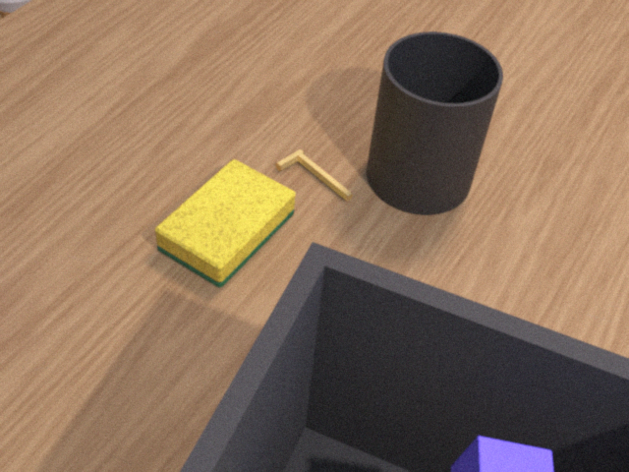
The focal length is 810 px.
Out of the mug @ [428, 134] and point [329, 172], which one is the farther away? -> point [329, 172]
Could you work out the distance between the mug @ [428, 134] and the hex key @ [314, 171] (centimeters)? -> 11.8
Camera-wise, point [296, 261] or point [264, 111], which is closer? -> point [296, 261]
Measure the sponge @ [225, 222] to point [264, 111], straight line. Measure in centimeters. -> 16.3
